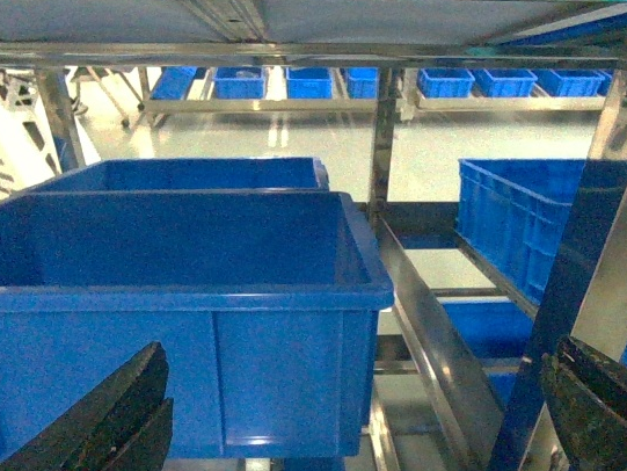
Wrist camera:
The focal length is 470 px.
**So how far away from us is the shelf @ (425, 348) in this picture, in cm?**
approximately 61.4 cm

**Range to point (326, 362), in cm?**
approximately 37.1 cm

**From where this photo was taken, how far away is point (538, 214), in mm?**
approximately 668 mm

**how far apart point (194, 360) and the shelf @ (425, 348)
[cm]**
approximately 34.8 cm

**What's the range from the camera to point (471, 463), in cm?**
approximately 44.8 cm

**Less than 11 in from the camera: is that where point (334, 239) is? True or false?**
false

